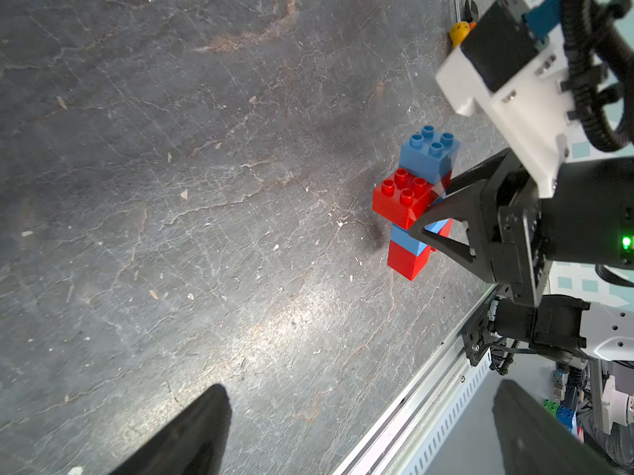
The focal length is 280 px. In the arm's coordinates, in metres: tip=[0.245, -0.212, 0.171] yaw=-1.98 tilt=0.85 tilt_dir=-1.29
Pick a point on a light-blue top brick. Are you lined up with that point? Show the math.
Light-blue top brick: at (428, 152)
Spot straight below the gripper: (223, 319)
Offset right in the image ≈ 0.103 m
Offset up in the image ≈ 0.114 m
Image right, in the arm's axes = (cos(yaw), sin(yaw)) = (cos(-1.98), sin(-1.98)) = (-0.398, -0.917)
Image up, in the arm's axes = (-sin(yaw), cos(yaw)) = (0.917, -0.398)
Move = offset right × image right + offset up × image up = 0.103 × (-0.398, -0.917) + 0.114 × (0.917, -0.398) = (0.064, -0.140) m
Target = tip + move = (0.245, -0.212) + (0.064, -0.140) = (0.309, -0.352) m
Distance to move = √(0.064² + (-0.140)²) = 0.154 m
Lined up (within 0.02 m)? 0.154 ≥ 0.02, so no
